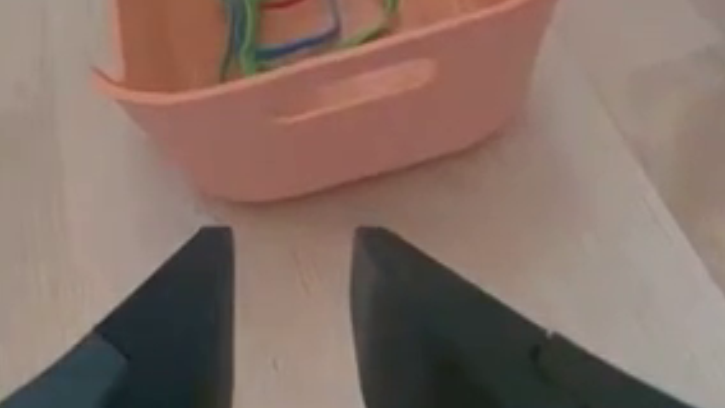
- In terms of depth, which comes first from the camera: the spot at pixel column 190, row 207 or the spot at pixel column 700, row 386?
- Looks like the spot at pixel column 700, row 386.
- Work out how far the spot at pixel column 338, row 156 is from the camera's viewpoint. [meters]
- The camera is 0.256 m from the spot at pixel column 338, row 156.
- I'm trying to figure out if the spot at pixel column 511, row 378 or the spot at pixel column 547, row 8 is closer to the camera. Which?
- That would be the spot at pixel column 511, row 378.
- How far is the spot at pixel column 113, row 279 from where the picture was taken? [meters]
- Approximately 0.274 m.
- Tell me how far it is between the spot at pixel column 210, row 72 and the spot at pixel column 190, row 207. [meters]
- I'd say 0.058 m.
